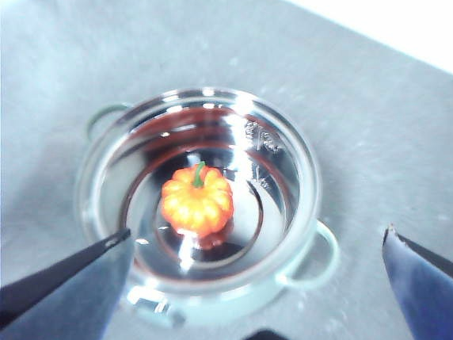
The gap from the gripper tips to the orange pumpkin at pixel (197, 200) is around two hundred forty-seven millimetres.
